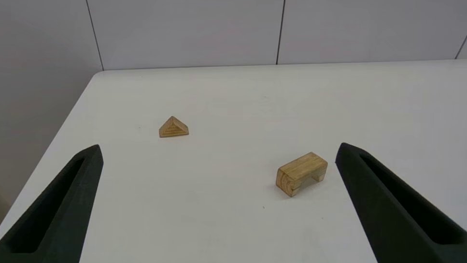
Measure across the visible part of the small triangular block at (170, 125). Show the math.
Physical span ≈ 4.2 cm
Opposite edges: (160, 127), (185, 124)
Span in the image = √((185 − 160)² + (127 − 124)²) = 25 px
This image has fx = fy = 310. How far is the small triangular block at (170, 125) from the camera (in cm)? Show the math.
Distance = focal length × physical span ÷ span in the image = 310 × 4.2 ÷ 25 = 52.1 cm
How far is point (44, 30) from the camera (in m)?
0.660
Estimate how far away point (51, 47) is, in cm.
68.4
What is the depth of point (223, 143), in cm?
48.9
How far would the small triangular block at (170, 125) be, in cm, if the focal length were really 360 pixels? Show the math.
Distance = focal length × physical span ÷ span in the image = 360 × 4.2 ÷ 25 = 60.5 cm
